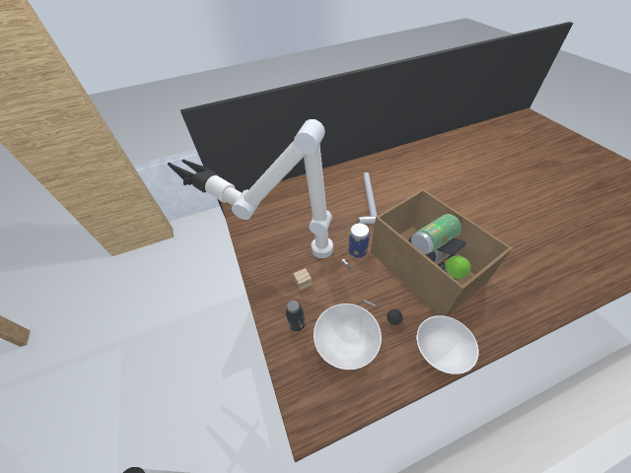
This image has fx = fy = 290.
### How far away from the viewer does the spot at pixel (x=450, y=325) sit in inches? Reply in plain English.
31.0 inches, roughly.

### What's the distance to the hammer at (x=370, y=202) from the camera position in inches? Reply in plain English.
43.7 inches from the camera.

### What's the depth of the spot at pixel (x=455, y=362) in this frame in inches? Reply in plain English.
Depth: 29.3 inches.

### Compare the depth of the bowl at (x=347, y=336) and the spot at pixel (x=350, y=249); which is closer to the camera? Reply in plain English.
The nearer one is the bowl at (x=347, y=336).

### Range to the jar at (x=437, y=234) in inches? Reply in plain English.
It's 31.0 inches away.

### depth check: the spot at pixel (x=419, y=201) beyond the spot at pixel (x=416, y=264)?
yes

